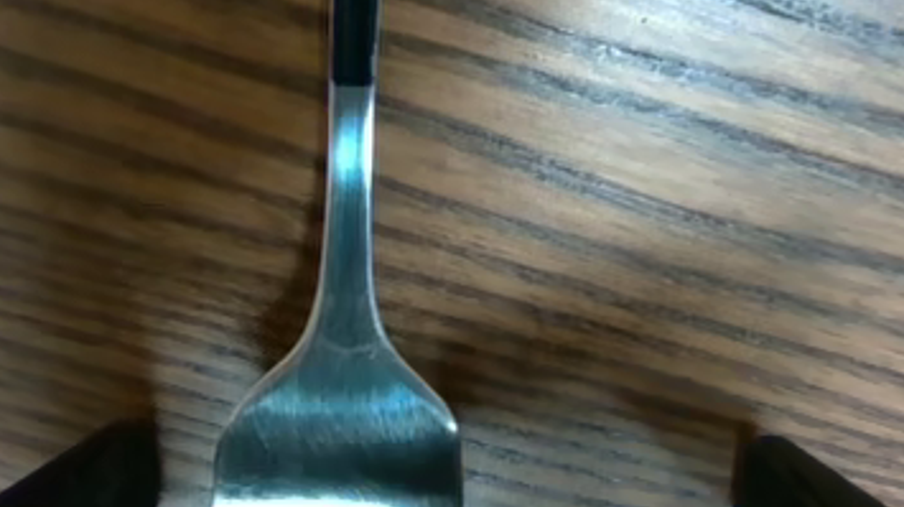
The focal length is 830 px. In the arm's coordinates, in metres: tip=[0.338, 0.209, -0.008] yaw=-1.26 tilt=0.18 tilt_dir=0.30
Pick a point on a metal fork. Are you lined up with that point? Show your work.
Metal fork: at (339, 345)
Spot straight below the gripper: (440, 463)
Gap right in the picture ≈ -0.010 m
Gap up in the picture ≈ 0.017 m
Picture right, in the arm's axes = (cos(yaw), sin(yaw)) = (cos(-1.26), sin(-1.26)) = (0.306, -0.952)
Picture up, in the arm's axes = (-sin(yaw), cos(yaw)) = (0.952, 0.306)
Move = gap right × picture right + gap up × picture up = -0.010 × (0.306, -0.952) + 0.017 × (0.952, 0.306) = (0.013, 0.015) m
New position = tip + move = (0.338, 0.209) + (0.013, 0.015) = (0.351, 0.224) m
Distance to move = √(0.013² + 0.015²) = 0.01985 m
Lined up (within 0.02 m)? 0.01985 < 0.02, so yes
